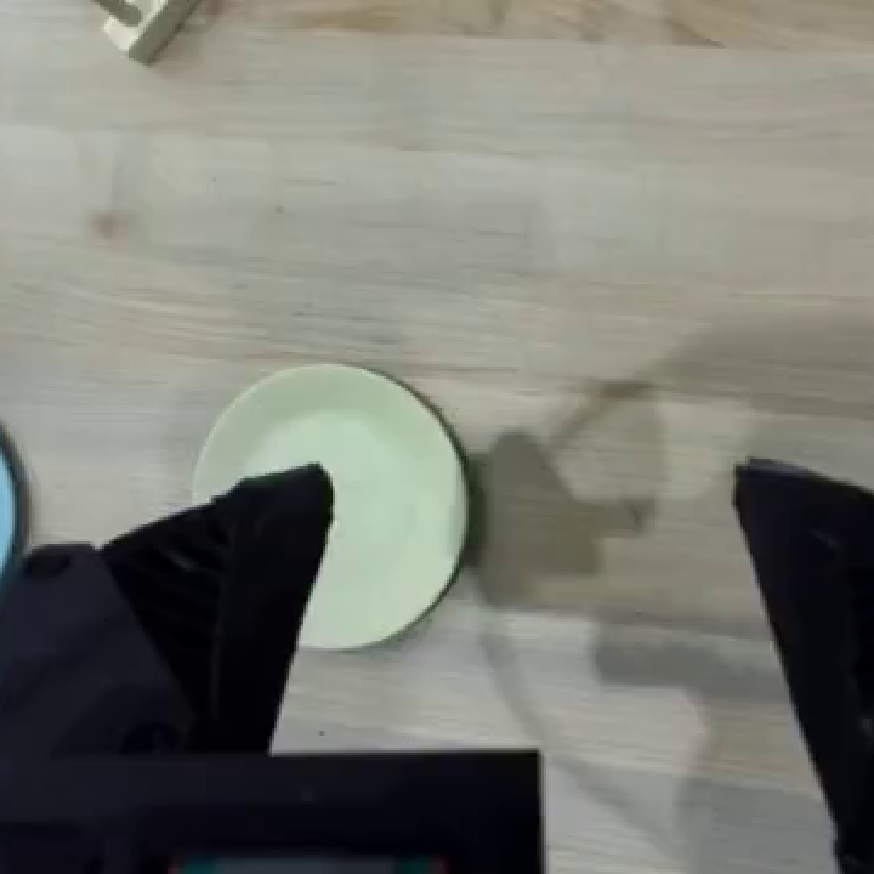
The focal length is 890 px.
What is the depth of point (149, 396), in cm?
37.4
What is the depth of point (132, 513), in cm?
37.7
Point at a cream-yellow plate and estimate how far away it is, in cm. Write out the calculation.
Location: (326, 413)
Edge pixels: (260, 381), (426, 608)
Apparent span = sqrt((426 - 260)^2 + (608 - 381)^2) = 281 px
Physical span ≈ 11.4 cm
Depth = focal length * physical span / apparent span = 890 * 11.4 / 281 = 36.1 cm
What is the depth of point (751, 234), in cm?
34.0
